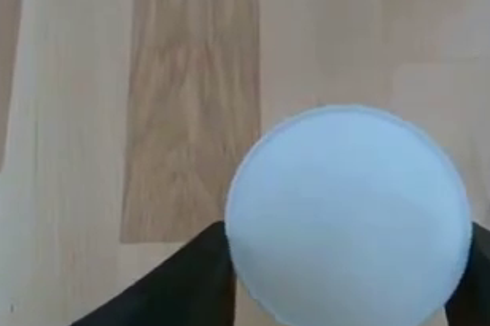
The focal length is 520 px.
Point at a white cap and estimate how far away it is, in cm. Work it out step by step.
Location: (347, 223)
Edge pixels: (238, 169), (459, 279)
Size in the image = √((459 - 238)² + (279 - 169)²) = 247 px
True size ≈ 4.4 cm
Depth = focal length × true size / size in the image = 520 × 4.4 / 247 = 9.3 cm
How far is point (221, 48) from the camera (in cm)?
18.0
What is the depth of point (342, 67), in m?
0.17
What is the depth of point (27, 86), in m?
0.18
